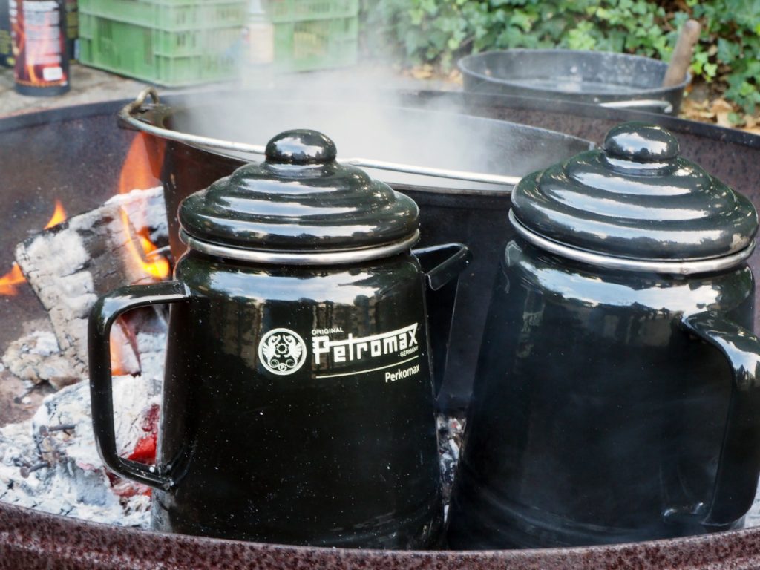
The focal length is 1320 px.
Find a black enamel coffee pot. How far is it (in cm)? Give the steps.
Location: (293, 358)
Edges: (284, 541), (306, 130)
Size in pixels = √((306 - 284)² + (541 - 130)²) = 412 px
True size ≈ 21.1 cm
Depth = focal length × true size / size in pixels = 1320 × 21.1 / 412 = 67.6 cm
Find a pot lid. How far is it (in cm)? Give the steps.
Location: (299, 204)
Edges: (181, 204), (415, 204)
Size in pixels = 415 - 181 = 234 px
True size ≈ 12.0 cm
Depth = focal length × true size / size in pixels = 1320 × 12.0 / 234 = 67.7 cm
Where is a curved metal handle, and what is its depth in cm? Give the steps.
Location: (261, 148)
Edges: (119, 115), (513, 185)
Size in pixels = √((513 - 119)² + (185 - 115)²) = 400 px
True size ≈ 26.0 cm
Depth = focal length × true size / size in pixels = 1320 × 26.0 / 400 = 85.8 cm
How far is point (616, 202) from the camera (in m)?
0.682
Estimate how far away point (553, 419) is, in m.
0.702
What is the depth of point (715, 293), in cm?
67.7
